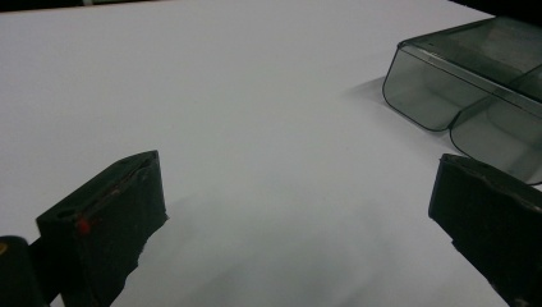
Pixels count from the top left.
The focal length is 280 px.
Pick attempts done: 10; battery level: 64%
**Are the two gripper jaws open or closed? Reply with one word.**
Open

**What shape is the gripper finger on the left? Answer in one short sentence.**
It is blocky and angular, with an uneven edge on its inner side.

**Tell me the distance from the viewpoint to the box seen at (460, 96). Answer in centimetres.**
18.3 centimeters

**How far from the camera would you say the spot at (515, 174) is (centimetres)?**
17.4 centimeters

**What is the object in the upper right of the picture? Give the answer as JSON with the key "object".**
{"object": "see-through plastic container"}

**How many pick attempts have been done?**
10 pick attempts

